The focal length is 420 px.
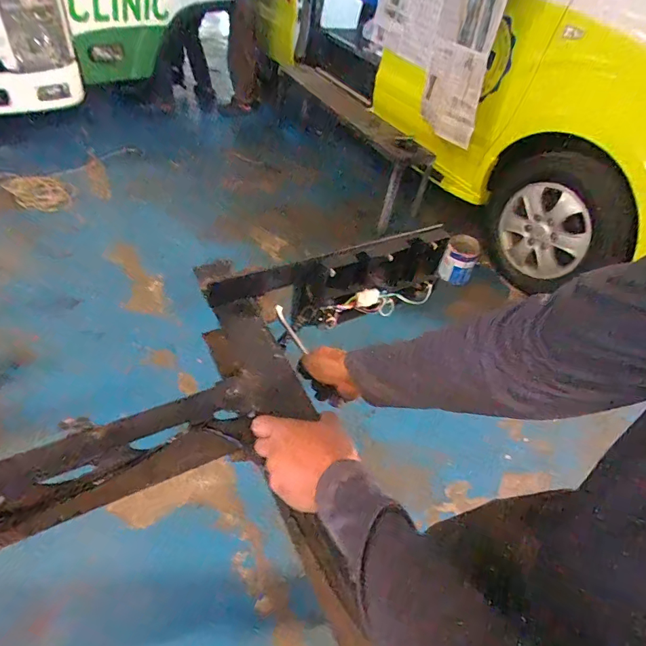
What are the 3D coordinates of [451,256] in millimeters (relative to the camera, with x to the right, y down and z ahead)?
(644, -335, 2088)

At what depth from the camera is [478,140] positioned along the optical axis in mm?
2284

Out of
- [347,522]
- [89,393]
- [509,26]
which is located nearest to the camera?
[347,522]

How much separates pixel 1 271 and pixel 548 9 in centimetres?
273.1

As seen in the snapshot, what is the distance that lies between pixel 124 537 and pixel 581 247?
2123 millimetres

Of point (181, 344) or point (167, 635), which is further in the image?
point (181, 344)

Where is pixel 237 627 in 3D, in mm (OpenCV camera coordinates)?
(-223, 791, 1084)

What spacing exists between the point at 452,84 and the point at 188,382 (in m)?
1.870

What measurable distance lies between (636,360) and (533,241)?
2.033m

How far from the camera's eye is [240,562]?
3.856ft

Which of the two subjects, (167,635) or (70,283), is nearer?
(167,635)

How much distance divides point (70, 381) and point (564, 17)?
2357 mm

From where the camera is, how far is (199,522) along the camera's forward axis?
125.2 cm

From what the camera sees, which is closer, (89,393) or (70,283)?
(89,393)

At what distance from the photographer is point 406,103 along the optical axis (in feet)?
7.921

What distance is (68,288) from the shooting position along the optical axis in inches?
77.35

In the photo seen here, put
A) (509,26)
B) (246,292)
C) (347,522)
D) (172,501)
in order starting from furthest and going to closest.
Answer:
(509,26) > (172,501) > (246,292) > (347,522)

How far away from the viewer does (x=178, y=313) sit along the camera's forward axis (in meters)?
1.813

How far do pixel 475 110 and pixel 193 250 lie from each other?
157.7 cm

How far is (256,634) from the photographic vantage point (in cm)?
108.4

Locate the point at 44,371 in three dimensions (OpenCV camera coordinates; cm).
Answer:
(-106.6, 18.6, 159.6)

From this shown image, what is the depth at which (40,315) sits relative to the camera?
190.6 centimetres

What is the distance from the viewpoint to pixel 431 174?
2.494 m
